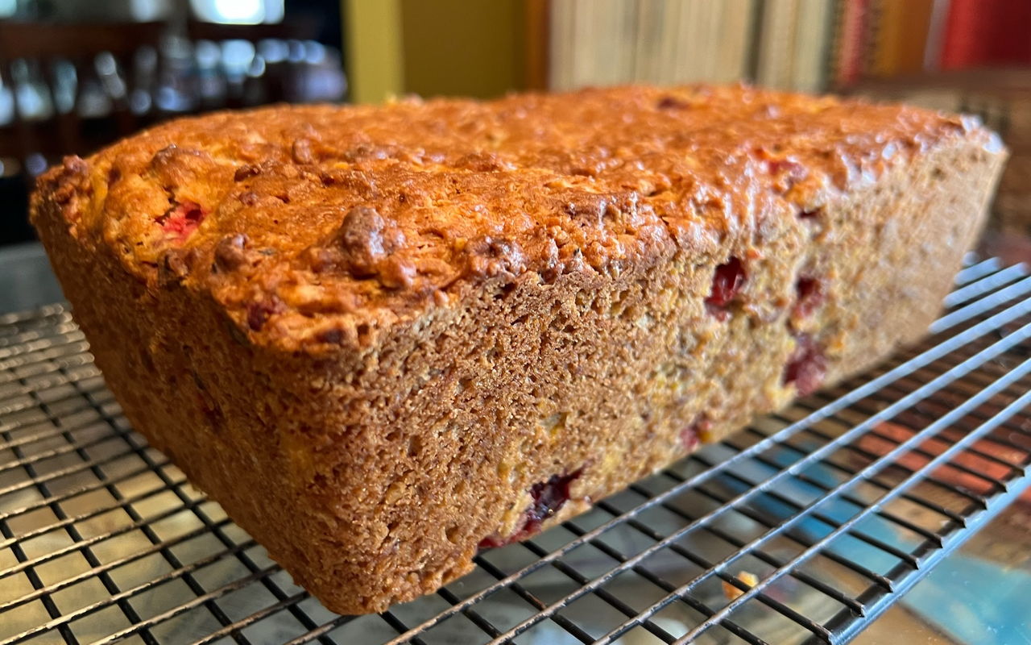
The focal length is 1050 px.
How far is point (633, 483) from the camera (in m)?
0.179
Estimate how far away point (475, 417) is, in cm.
14.3
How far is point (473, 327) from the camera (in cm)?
13.6
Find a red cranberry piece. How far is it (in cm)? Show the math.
Pixel: (538, 508)
Edges: (481, 548), (582, 468)
Size in pixels = sqrt((582 - 481)^2 + (548 - 468)^2) = 129 px
Real size ≈ 2.0 cm
Depth = focal length * real size / size in pixels = 1050 * 2.0 / 129 = 16.3 cm
